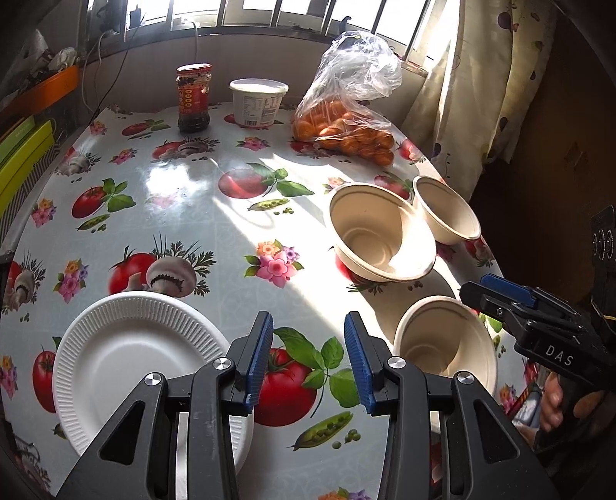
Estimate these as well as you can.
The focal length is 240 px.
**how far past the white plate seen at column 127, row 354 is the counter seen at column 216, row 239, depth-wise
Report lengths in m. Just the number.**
0.097

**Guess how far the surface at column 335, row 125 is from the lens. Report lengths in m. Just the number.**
0.383

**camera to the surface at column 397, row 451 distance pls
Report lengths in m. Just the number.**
0.041

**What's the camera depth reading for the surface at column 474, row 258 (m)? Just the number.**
0.324

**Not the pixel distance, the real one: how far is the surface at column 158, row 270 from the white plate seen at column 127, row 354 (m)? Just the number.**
0.092

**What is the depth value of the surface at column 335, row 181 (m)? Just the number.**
0.354

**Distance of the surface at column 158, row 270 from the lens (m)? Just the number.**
0.207

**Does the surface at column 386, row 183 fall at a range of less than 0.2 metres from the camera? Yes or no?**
no

